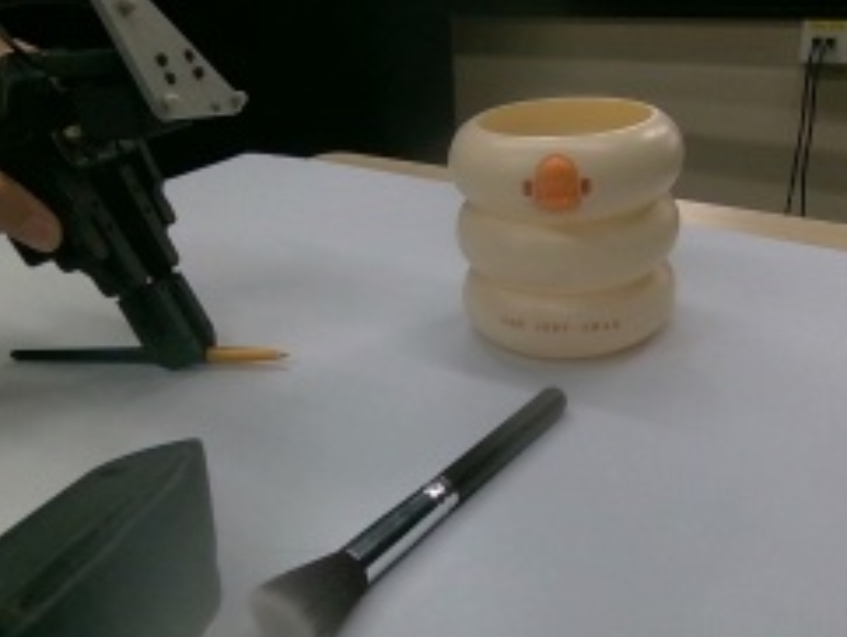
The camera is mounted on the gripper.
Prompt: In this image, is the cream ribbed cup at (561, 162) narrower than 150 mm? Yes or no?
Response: yes

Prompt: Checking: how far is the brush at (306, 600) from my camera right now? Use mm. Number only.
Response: 217

